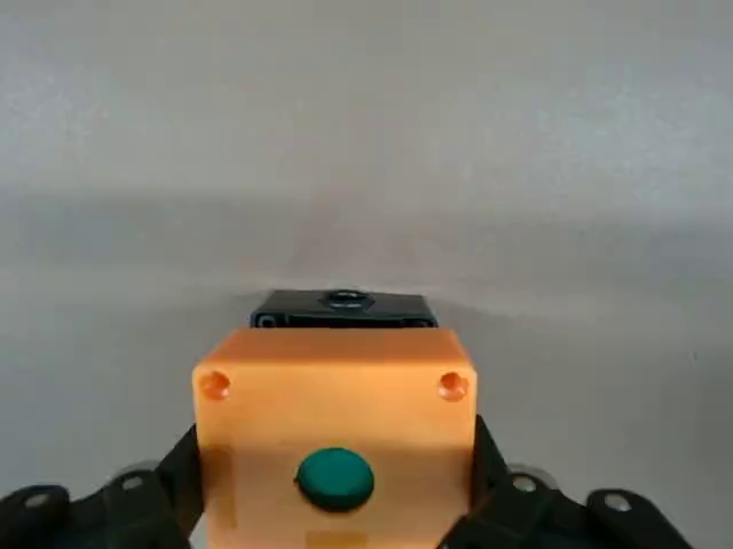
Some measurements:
Q: I'm the arm. In my wrist camera, how far is the orange button box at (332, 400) above or below where I'm pointing?
A: Up: 0.9 inches
Q: Is the green button inside 0.7 inches of the manipulator's finger tips?
A: No
Q: depth of the orange button box
A: 4.6 inches
